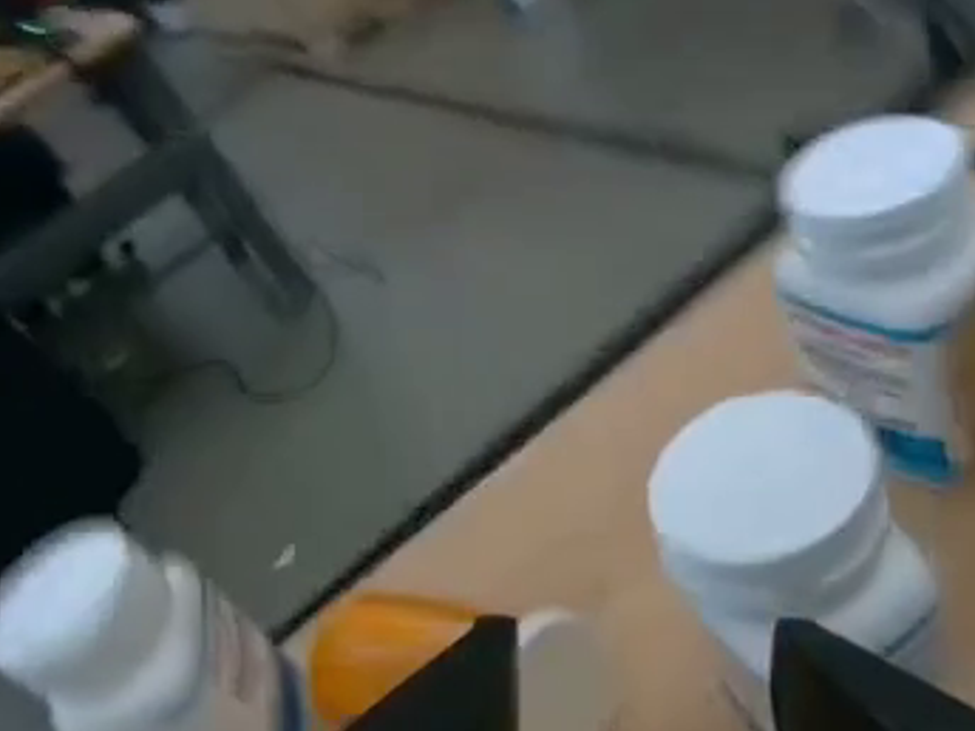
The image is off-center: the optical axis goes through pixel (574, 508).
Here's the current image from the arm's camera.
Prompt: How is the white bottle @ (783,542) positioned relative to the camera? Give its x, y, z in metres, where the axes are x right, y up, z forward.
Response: (0.033, -0.006, 0.142)

